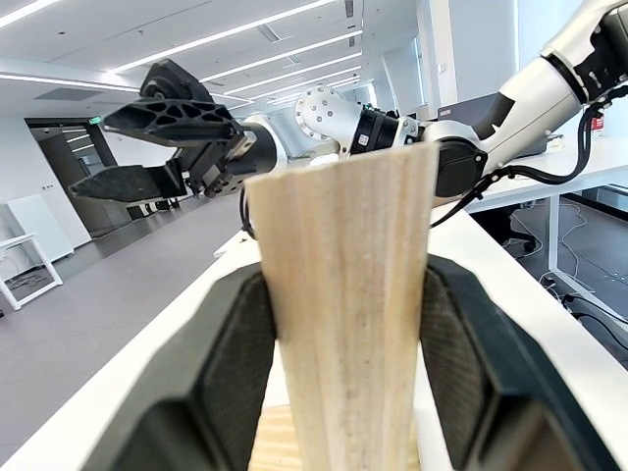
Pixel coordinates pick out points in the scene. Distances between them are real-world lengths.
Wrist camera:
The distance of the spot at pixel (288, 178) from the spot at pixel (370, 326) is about 43 millimetres.
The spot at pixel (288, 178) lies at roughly 67 millimetres from the camera.
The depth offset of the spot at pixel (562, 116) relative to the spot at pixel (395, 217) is 207 millimetres.
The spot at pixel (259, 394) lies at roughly 74 millimetres from the camera.
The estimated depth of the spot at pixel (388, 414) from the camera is 92 millimetres.
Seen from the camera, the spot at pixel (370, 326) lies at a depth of 78 millimetres.
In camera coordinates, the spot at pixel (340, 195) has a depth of 66 millimetres.
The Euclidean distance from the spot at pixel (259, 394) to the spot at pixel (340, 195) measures 53 millimetres.
